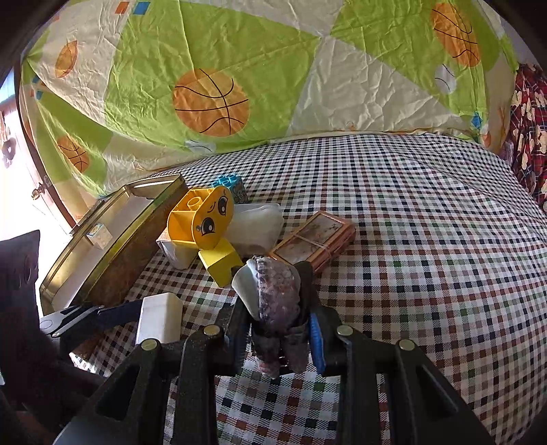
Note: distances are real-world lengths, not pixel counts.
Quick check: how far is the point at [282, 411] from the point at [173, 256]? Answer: 0.163 m
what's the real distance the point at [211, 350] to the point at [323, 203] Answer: 0.194 m
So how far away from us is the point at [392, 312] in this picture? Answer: 0.124 m
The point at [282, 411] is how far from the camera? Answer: 0.093 m
